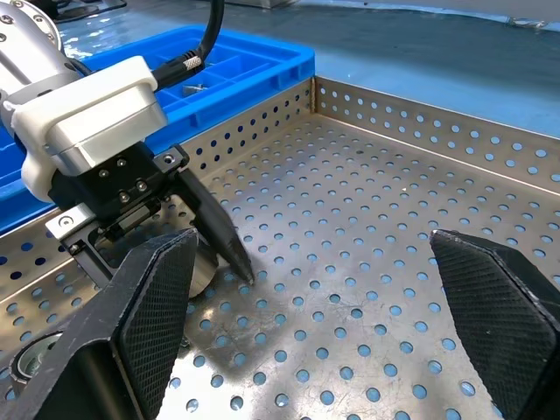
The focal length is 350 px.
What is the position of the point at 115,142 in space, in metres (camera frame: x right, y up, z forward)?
(-0.055, 0.024, 0.118)

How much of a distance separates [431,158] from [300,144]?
4.51 inches

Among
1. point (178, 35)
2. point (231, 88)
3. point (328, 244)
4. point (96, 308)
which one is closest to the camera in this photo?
point (96, 308)

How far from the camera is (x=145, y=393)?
0.065 meters

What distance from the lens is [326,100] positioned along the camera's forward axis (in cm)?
34.9

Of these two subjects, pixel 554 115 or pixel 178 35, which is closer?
pixel 554 115

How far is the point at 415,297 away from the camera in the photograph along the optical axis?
189 mm

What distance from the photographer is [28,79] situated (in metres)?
0.153

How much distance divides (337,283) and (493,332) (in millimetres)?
131

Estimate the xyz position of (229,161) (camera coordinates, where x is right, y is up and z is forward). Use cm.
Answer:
(-4.2, 4.6, 31.2)

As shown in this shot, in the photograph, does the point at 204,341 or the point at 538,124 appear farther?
the point at 538,124

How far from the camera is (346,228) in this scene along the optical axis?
0.233m

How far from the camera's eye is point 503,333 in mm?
70

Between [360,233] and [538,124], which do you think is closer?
[360,233]

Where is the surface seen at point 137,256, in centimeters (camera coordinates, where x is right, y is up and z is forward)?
(-3.0, -1.0, 7.5)

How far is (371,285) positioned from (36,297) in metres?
0.208

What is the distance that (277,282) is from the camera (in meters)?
0.208

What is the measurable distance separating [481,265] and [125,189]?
15.1cm

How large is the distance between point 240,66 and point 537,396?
412mm

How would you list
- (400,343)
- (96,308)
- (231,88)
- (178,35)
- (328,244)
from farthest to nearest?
(178,35) > (231,88) > (328,244) > (400,343) > (96,308)

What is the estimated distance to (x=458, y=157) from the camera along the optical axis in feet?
0.897

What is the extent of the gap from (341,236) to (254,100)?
0.510 ft

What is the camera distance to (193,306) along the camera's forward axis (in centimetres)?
20.3
